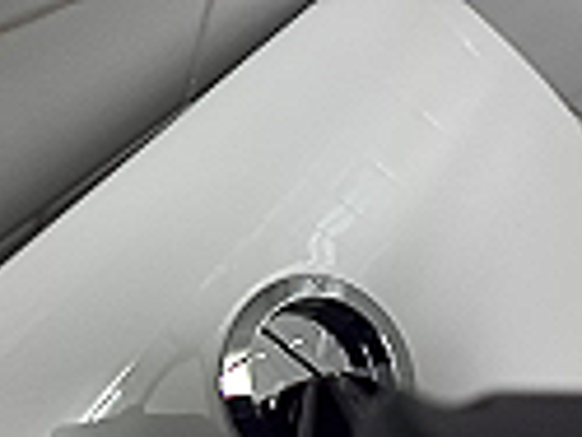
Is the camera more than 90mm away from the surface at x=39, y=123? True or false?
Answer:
True.
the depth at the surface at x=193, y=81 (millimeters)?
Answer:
The surface at x=193, y=81 sits about 197mm away.
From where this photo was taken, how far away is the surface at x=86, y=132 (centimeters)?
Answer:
Depth: 14.9cm.
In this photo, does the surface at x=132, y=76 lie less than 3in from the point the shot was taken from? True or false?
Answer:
False.
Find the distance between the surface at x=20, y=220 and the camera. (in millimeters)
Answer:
The depth is 153mm.
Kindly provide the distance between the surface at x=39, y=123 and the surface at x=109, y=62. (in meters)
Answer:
Just about 0.031m.
